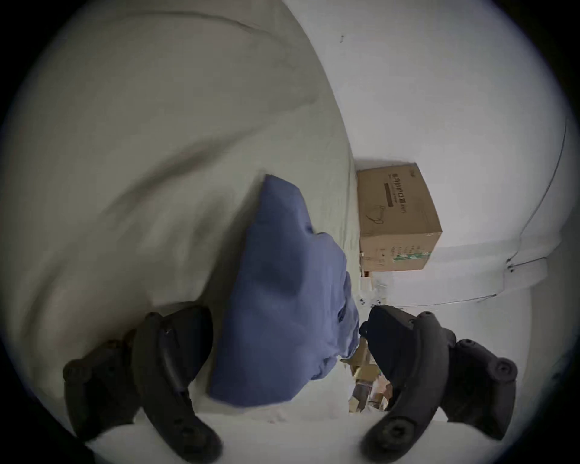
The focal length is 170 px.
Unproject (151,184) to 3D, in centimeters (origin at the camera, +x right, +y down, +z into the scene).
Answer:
(-6.7, -2.3, 6.3)

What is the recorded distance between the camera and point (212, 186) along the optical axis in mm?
96

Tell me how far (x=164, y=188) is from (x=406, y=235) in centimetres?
100.1

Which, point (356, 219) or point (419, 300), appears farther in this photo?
point (419, 300)

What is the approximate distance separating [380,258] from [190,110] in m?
1.202

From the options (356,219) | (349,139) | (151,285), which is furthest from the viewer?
(349,139)

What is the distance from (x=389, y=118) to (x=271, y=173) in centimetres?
112.1

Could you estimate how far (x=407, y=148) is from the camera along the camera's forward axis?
92.8 centimetres

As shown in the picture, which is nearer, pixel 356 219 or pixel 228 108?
pixel 228 108

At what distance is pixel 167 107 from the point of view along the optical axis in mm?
61

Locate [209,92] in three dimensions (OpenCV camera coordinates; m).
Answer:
(-0.056, -0.097, 0.084)

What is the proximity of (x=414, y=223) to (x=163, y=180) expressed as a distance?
1044 mm

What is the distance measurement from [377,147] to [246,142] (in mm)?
1214

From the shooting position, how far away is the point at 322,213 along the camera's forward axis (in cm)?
27.7

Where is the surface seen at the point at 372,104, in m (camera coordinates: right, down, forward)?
(0.490, -0.769, 0.760)

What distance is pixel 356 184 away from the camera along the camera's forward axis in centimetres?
94.1

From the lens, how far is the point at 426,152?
0.883 m

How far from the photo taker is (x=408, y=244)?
2.785 feet

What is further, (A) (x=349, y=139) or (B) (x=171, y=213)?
(A) (x=349, y=139)

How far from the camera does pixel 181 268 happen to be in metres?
0.080

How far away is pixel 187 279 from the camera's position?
0.270ft

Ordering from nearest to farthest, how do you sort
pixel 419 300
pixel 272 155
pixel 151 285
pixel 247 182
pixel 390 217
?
pixel 151 285
pixel 247 182
pixel 272 155
pixel 390 217
pixel 419 300

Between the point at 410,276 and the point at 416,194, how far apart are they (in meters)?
1.962
